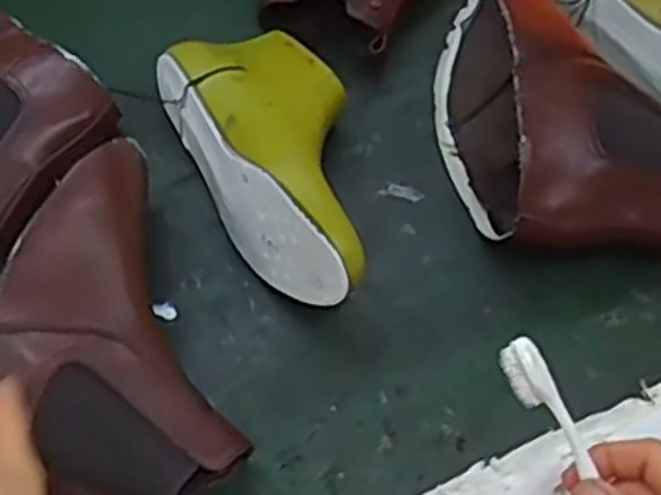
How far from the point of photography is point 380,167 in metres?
0.660

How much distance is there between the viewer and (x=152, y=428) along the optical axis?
1.570 ft

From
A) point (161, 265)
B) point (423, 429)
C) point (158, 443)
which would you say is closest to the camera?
point (158, 443)

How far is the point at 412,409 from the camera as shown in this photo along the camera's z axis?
0.540 meters

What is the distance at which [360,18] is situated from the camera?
695 millimetres

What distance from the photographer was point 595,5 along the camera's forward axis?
0.691 m

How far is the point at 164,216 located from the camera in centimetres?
63.5

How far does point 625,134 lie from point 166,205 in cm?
31.7

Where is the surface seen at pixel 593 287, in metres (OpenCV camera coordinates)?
(0.169, 0.026, 0.587)

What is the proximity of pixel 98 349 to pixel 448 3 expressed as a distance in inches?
17.48

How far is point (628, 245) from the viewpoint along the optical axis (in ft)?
1.924

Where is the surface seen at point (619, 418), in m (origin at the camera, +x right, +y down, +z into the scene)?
(0.159, 0.095, 0.505)

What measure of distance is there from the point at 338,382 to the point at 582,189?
195 millimetres

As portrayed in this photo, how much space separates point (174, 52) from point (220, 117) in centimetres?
7.5

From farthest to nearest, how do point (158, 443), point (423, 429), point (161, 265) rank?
point (161, 265) → point (423, 429) → point (158, 443)

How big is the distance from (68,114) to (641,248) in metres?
0.405

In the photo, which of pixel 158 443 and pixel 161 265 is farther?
pixel 161 265

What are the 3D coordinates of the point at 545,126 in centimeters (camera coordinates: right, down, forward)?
(13.3, -7.5, 56.3)

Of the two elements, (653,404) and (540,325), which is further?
(540,325)

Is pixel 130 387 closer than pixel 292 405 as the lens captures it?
Yes

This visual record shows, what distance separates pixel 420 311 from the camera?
0.580 metres

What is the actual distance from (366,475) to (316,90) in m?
0.268

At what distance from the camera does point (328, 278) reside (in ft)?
1.736
